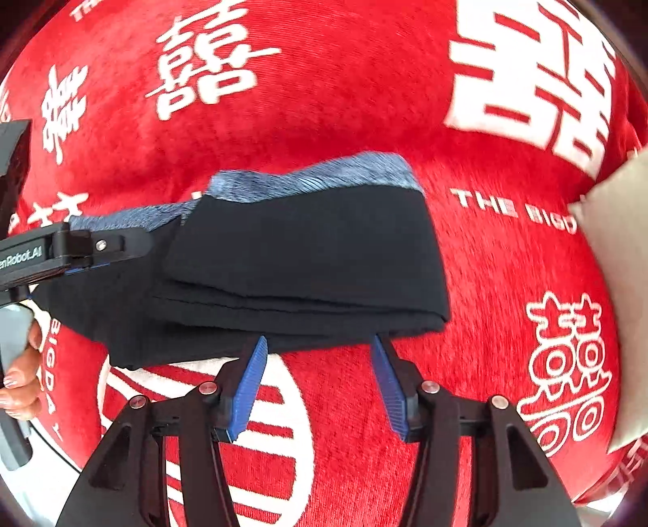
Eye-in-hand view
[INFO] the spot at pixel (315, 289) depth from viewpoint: 16.4 centimetres
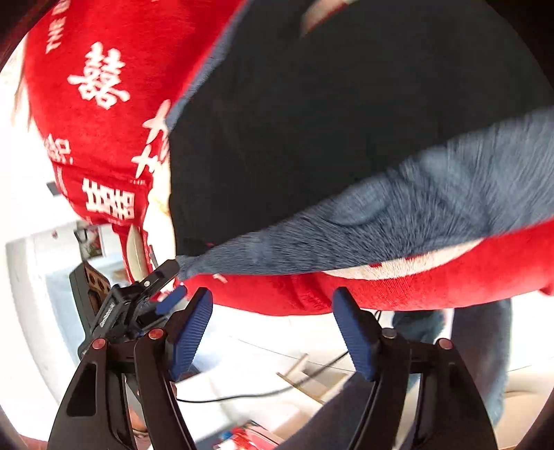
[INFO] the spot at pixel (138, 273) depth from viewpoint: 108.3 centimetres
